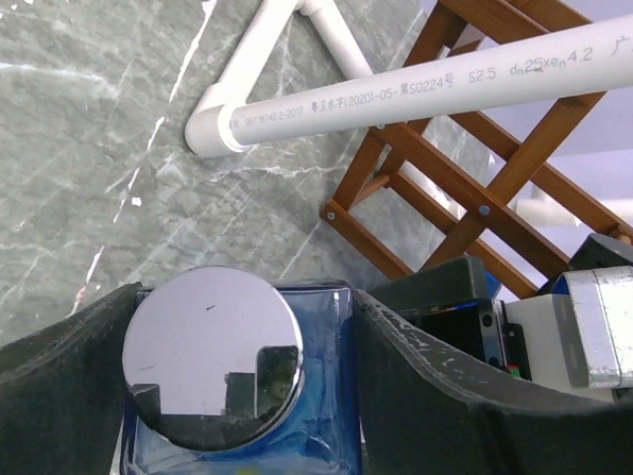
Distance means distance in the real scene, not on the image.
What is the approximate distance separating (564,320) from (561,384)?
2.9 centimetres

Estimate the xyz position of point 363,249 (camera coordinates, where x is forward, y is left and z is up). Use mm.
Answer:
(441, -43, -11)

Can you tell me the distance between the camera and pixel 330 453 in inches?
4.31

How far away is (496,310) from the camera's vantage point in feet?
0.741

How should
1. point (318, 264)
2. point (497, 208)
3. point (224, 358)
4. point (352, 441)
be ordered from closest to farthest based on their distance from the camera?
point (224, 358)
point (352, 441)
point (497, 208)
point (318, 264)

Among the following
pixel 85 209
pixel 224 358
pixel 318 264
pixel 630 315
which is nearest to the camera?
pixel 224 358

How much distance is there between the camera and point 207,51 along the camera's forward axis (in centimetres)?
34.0

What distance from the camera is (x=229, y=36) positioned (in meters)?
0.358

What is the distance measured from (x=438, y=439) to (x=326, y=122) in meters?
0.202

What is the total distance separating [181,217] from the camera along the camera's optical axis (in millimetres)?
321

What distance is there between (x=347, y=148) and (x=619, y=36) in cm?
32.9

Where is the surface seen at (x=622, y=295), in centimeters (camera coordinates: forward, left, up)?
(17.5, -10.8, -2.1)

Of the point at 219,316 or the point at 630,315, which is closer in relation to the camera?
the point at 219,316

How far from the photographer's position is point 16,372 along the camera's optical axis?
0.232 ft

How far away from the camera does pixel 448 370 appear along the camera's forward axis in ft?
0.277

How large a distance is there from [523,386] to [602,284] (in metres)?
0.121

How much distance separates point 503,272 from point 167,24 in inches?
15.54

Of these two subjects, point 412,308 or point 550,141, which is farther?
point 550,141

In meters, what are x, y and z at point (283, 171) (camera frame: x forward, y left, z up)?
(0.411, 0.031, 0.059)

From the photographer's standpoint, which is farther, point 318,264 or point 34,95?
point 318,264

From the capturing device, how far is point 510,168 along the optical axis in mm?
348

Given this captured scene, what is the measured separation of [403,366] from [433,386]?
0.015m

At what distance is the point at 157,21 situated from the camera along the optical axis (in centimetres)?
30.5
